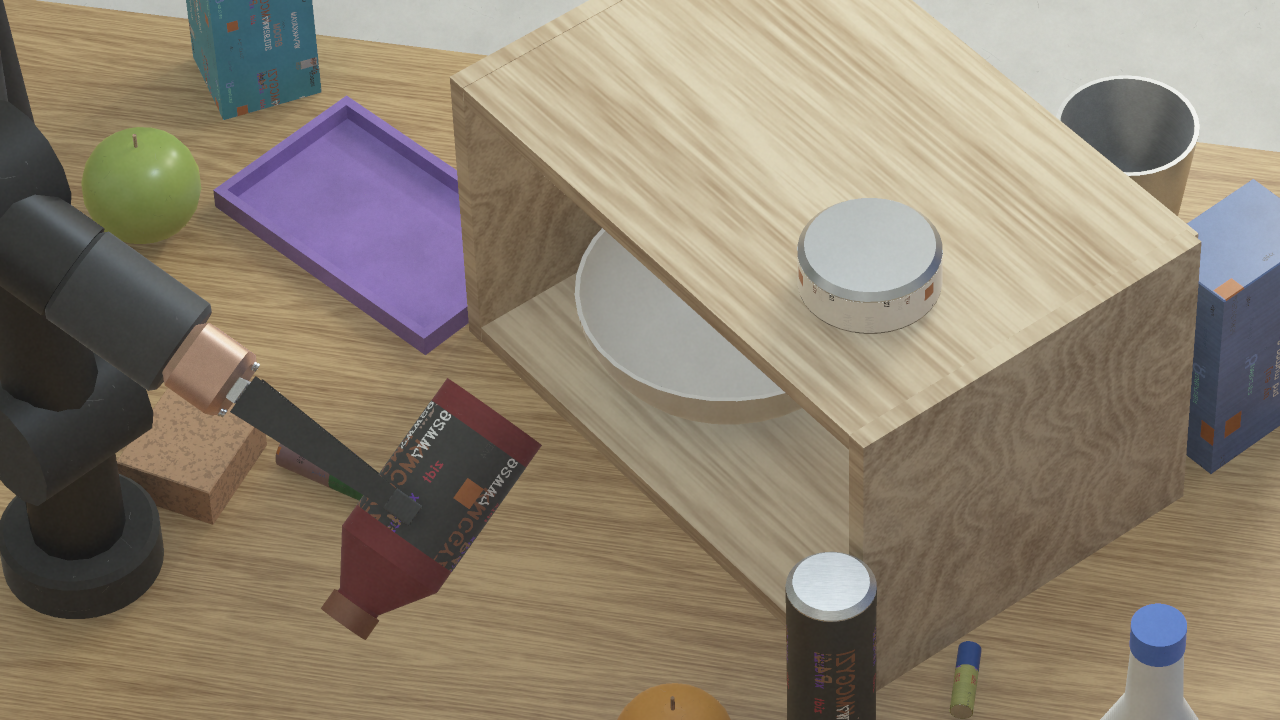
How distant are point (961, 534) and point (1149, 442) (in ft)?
0.502

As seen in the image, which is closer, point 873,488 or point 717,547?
point 873,488

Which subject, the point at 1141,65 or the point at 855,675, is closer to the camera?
the point at 855,675

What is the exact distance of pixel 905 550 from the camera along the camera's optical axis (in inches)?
119.61

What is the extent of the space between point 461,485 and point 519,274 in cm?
54.8

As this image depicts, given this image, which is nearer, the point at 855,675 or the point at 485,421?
the point at 485,421

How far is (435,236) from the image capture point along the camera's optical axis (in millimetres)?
3383

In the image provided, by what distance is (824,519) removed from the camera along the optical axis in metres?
3.191

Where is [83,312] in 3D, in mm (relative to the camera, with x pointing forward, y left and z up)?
(2772, 299, 26)

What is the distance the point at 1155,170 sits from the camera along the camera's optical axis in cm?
325.8

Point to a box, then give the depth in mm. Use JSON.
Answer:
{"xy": [1236, 327], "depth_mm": 3138}

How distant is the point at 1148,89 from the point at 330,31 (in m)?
1.401

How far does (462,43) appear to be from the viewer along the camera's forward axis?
456.1cm

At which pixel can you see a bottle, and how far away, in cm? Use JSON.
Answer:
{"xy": [452, 495], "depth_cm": 277.1}

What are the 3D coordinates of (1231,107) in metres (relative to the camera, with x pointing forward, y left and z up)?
(4.478, -0.514, 0.219)

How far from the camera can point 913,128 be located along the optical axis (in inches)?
122.86

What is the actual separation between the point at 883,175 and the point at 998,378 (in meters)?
0.170

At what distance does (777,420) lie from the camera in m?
3.249

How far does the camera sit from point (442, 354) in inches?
130.49
